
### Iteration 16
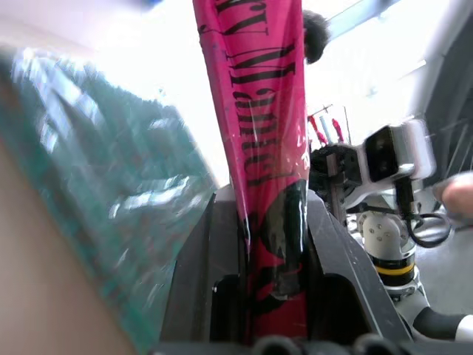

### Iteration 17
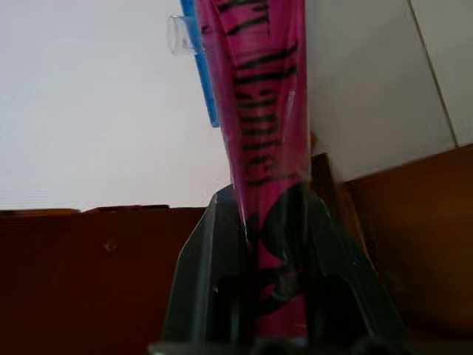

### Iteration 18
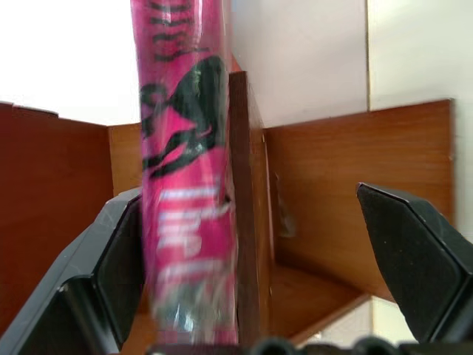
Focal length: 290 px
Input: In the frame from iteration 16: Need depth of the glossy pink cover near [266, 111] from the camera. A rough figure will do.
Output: That's 7 centimeters.
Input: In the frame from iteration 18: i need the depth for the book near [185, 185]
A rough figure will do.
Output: It's about 7 centimeters away.
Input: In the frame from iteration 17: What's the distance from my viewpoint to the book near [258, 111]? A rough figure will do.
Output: 6 centimeters from the camera.
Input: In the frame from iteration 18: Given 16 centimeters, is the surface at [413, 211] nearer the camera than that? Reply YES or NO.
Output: YES.
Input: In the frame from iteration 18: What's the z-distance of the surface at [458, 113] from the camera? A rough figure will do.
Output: I'd estimate 21 centimeters.
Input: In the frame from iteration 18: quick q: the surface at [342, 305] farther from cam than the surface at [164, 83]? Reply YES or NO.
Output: YES.
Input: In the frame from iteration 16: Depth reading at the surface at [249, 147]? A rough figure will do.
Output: Approximately 7 centimeters.
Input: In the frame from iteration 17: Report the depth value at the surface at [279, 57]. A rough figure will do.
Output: Somewhere near 6 centimeters.
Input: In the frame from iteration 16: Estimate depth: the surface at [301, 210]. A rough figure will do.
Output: It's roughly 6 centimeters from the lens.
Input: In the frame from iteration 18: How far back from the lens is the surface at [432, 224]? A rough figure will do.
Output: 7 centimeters or so.
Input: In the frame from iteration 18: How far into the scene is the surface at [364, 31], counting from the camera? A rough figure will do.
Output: 27 centimeters from the camera.
